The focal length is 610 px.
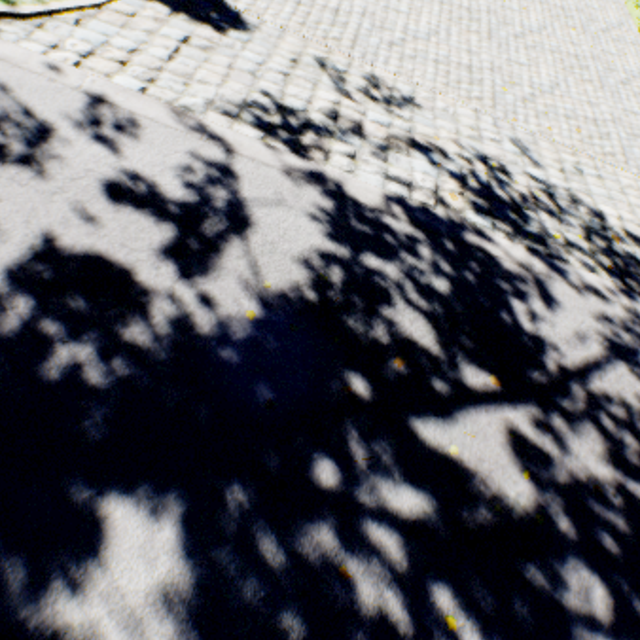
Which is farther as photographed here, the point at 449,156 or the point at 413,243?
the point at 449,156

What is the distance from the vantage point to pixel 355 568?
13.4 feet

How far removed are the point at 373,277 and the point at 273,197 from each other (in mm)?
1296

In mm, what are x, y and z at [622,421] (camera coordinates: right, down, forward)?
(2781, 887, 5694)

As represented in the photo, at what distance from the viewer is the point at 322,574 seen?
4002 millimetres

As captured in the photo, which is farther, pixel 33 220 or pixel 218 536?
pixel 33 220

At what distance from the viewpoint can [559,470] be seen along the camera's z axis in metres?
5.10

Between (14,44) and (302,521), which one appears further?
(14,44)

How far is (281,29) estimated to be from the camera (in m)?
8.54

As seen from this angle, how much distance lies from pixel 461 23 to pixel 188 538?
10412 mm

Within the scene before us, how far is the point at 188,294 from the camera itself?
16.1 feet

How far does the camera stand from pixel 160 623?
141 inches

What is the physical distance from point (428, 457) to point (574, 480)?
1.30 m

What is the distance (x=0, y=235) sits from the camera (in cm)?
466

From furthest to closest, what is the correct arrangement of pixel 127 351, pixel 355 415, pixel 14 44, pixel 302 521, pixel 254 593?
pixel 14 44
pixel 355 415
pixel 127 351
pixel 302 521
pixel 254 593

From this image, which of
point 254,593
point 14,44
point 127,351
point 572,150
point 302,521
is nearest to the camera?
point 254,593

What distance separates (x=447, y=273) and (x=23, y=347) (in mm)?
3875

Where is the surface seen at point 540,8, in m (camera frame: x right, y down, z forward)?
(5.11, -7.18, 12.70)

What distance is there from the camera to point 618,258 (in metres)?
7.50

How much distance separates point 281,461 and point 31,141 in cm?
359

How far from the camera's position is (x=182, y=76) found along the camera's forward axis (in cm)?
679

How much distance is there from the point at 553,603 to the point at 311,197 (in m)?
3.97

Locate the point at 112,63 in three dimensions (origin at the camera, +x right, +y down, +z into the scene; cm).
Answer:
(-233, -289, 650)
